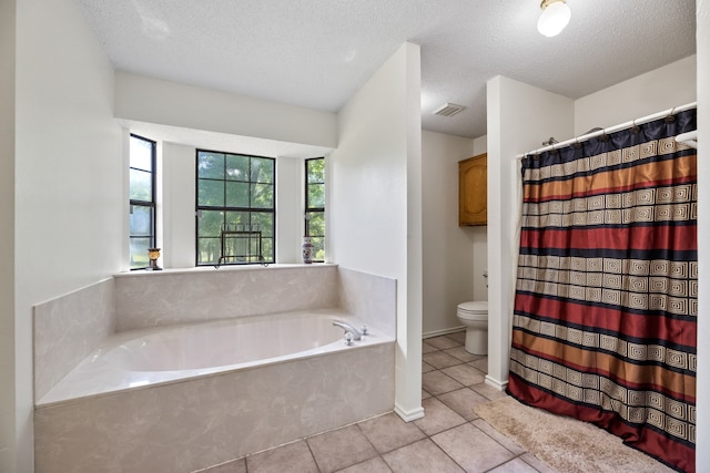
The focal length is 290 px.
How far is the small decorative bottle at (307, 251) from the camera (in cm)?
306.4
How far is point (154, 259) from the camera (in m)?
2.508
